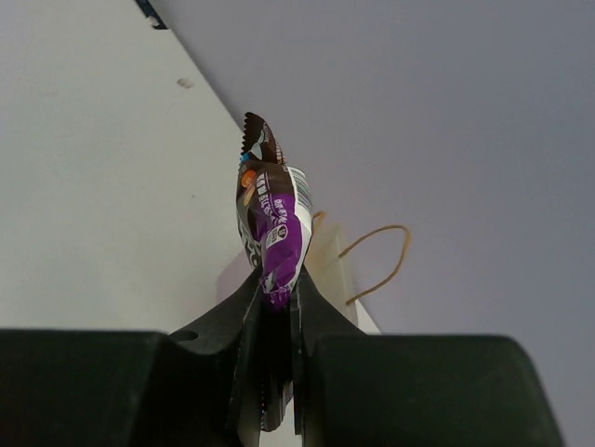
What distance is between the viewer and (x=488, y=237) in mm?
462

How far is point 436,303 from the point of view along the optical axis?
0.550 m

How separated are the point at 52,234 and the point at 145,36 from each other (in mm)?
473

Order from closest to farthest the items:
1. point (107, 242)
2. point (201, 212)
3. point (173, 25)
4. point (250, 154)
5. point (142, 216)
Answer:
point (250, 154), point (107, 242), point (142, 216), point (201, 212), point (173, 25)

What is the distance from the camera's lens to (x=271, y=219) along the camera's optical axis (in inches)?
5.15

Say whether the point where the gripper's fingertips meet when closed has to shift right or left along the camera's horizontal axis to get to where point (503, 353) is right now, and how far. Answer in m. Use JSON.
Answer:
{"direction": "right", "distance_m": 0.025}

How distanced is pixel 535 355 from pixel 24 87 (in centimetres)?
82.9

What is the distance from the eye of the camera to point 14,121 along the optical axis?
1.710 ft

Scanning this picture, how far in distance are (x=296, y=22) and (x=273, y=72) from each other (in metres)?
0.092

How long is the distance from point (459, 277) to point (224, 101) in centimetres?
55.4

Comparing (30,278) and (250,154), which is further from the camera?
(30,278)

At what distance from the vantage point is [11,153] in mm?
497

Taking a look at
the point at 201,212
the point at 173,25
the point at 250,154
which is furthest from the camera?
the point at 173,25

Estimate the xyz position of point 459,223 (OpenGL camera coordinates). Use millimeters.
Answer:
(216, 7, -484)

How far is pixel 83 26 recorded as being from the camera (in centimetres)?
66.8

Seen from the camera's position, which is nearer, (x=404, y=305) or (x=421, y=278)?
(x=421, y=278)

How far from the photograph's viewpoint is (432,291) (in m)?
0.548

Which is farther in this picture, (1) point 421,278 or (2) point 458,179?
(1) point 421,278

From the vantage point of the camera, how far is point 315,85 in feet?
1.880

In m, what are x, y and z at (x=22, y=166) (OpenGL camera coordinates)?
(-0.379, 0.086, -0.495)

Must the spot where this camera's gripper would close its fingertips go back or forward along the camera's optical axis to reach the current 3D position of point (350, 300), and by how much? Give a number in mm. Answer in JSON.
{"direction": "forward", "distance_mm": 233}

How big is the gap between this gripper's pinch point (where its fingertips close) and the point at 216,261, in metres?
0.428

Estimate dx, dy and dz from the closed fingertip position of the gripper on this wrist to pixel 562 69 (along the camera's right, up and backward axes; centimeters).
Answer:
(26.8, 17.4, -20.6)

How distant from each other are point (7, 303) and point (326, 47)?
0.529 metres

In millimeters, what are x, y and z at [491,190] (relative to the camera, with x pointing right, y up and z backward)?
(236, 47, -441)

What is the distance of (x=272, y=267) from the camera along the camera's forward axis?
12.0 cm

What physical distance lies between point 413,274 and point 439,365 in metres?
0.558
